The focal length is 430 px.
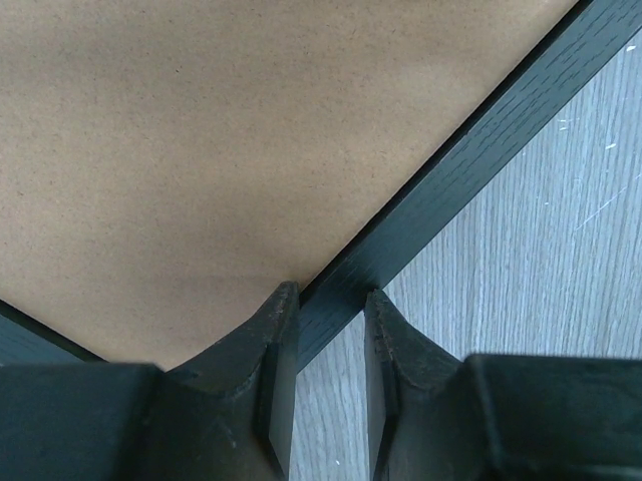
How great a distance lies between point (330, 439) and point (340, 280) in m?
0.098

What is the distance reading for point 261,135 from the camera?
0.435ft

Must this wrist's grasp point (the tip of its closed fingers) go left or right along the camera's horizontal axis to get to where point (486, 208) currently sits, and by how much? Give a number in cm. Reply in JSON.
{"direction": "right", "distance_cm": 6.2}

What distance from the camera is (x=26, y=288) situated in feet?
0.469

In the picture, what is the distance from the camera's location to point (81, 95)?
0.125 metres

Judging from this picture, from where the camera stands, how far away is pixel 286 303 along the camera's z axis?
0.123m

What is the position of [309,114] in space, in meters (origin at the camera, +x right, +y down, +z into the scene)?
(-0.003, -0.038, 0.131)

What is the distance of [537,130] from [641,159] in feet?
0.217

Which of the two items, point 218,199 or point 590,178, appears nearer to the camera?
point 218,199

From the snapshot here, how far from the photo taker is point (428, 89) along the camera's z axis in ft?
0.430

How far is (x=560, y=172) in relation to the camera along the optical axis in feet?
0.540

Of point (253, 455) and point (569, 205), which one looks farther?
point (569, 205)

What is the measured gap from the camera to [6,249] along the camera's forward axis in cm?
13.8

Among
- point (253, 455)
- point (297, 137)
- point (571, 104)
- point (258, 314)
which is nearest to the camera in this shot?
point (253, 455)

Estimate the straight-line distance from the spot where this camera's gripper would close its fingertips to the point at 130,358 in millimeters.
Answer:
74

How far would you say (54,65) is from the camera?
12.1cm

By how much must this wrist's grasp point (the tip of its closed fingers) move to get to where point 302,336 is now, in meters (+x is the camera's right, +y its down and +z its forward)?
(-0.009, 0.015, 0.004)

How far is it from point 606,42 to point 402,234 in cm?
8.4

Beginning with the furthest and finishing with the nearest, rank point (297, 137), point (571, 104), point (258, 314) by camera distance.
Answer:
point (571, 104) > point (297, 137) > point (258, 314)

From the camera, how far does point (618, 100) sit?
157mm

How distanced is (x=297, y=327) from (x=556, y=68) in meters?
0.114

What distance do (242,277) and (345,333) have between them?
5.7 centimetres

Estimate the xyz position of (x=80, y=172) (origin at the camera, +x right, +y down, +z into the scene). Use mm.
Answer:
(-72, -20, 132)

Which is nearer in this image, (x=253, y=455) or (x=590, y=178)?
(x=253, y=455)

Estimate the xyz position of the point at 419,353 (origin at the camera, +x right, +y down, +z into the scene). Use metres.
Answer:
(0.020, 0.022, 0.086)

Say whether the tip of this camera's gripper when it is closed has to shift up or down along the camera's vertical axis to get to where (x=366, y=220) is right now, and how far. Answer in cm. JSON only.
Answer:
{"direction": "up", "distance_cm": 2.5}

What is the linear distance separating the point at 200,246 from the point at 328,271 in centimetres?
4.3
